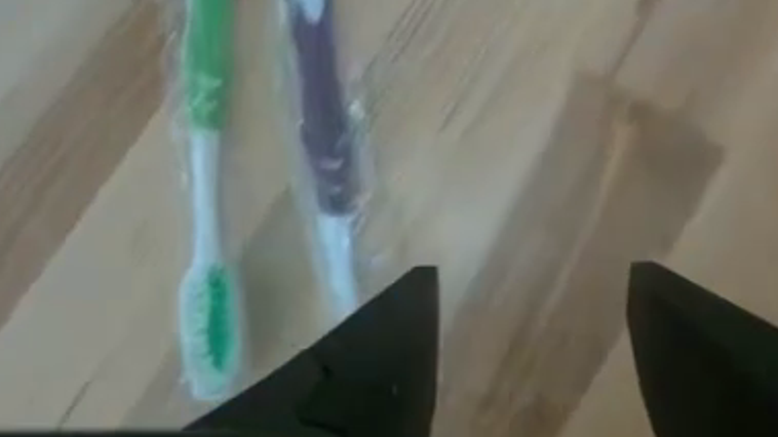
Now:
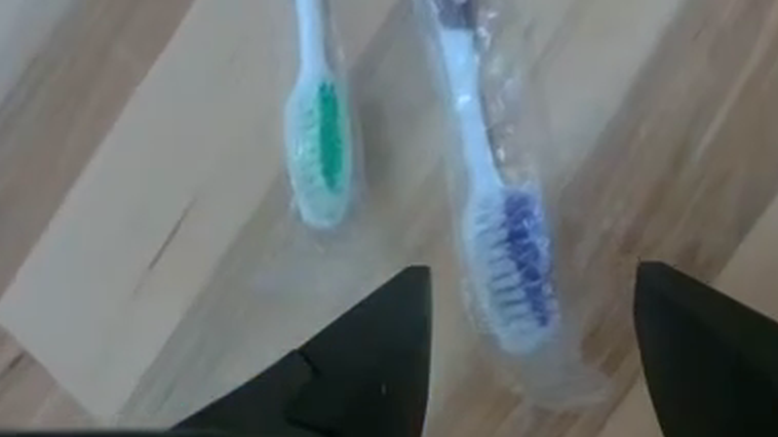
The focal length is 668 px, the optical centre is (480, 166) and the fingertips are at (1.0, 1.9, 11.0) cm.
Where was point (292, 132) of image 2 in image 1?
[184, 314]
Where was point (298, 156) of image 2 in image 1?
[189, 337]
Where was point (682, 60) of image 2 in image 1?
[525, 236]
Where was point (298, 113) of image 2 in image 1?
[190, 297]
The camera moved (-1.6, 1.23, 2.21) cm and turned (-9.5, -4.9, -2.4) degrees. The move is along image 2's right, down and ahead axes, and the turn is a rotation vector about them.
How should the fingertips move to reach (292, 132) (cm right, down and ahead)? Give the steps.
In image 1: (184, 314)
Lens distortion: small
Without the rotation = (184, 314) rotated by (9.5, 4.9, 2.4) degrees = (252, 187)
Disparity in y = 187 − 132 = 55 px
Pixels from centre = 187 − 166 = 21 px
Depth = (focal length × move down − pixels from centre × move ahead) / disparity = (668 × 1.23 − 21 × 2.21) / 55 = (821.64 − 46.41) / 55 = 775.23 / 55 = 14.1 cm
Right of the camera = (x − centre x) × depth / focal length = (292 − 480) × 14.1 / 668 = -4.0 cm
Down from the camera = (y − centre y) × depth / focal length = (132 − 166) × 14.1 / 668 = -0.7 cm
From the fingertips = (right, down, depth) − fingertips = (-4.0, -0.7, 14.1) − (1.0, 1.9, 11.0) = (-5.0, -2.6, 3.1) cm
Would closing now pinch that exact spot? no
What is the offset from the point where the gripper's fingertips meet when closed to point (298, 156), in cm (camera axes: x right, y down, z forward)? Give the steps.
In image 1: (189, 337)
Lens distortion: small
Without the rotation = (189, 337) rotated by (9.5, 4.9, 2.4) degrees = (257, 209)
Disparity in y = 209 − 156 = 53 px
Pixels from centre = 209 − 166 = 43 px
Depth = (focal length × move down − pixels from centre × move ahead) / disparity = (668 × 1.23 − 43 × 2.21) / 53 = (821.64 − 95.03) / 53 = 726.61 / 53 = 13.7 cm
Right of the camera = (x − centre x) × depth / focal length = (298 − 480) × 13.7 / 668 = -3.7 cm
Down from the camera = (y − centre y) × depth / focal length = (156 − 166) × 13.7 / 668 = -0.2 cm
From the fingertips = (right, down, depth) − fingertips = (-3.7, -0.2, 13.7) − (1.0, 1.9, 11.0) = (-4.7, -2.1, 2.7) cm
Would closing now pinch that exact spot? no
